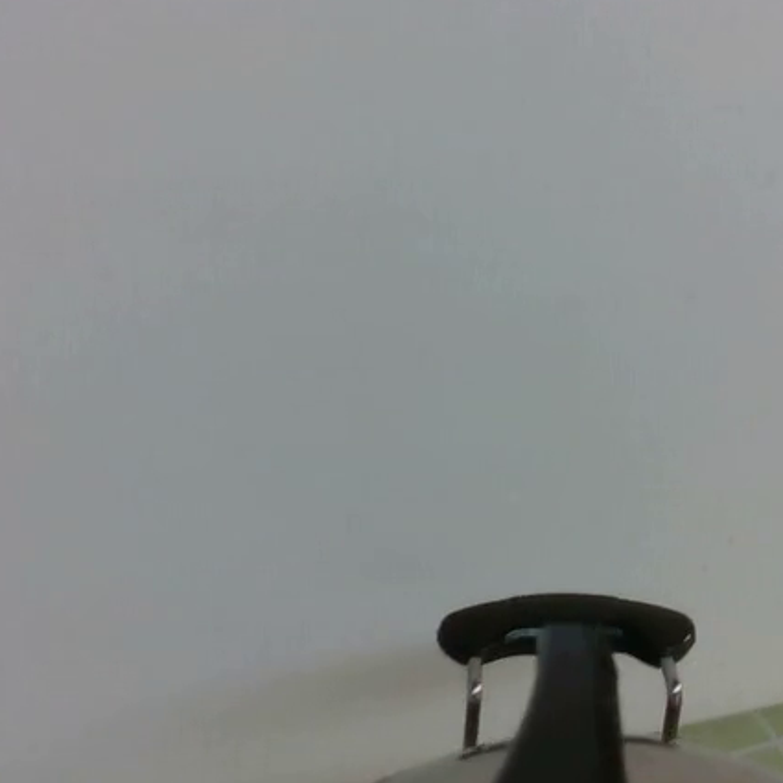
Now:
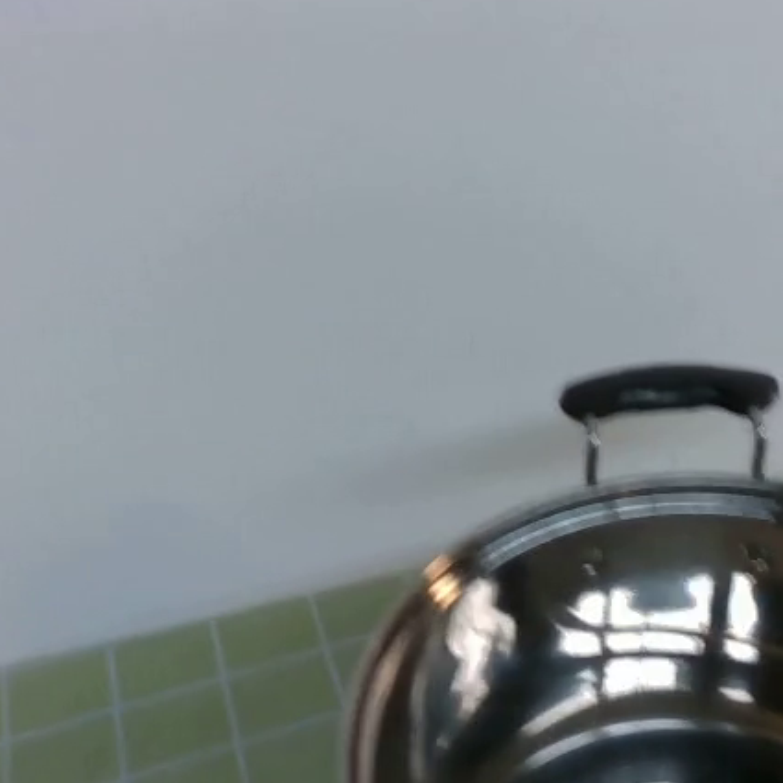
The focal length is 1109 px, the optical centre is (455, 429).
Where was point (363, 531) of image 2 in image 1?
[213, 773]
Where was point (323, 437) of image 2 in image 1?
[169, 662]
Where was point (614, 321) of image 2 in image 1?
[513, 541]
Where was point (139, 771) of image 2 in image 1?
out of view
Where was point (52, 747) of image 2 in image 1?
out of view
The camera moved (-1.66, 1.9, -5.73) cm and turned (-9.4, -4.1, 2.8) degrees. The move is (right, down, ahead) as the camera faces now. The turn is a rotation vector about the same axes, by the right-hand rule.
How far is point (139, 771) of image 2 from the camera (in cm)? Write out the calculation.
In image 1: out of view, so can't triangulate
Estimated depth ≈ 48.9 cm
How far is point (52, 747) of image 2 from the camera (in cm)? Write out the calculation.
In image 1: out of view, so can't triangulate
Estimated depth ≈ 50.4 cm
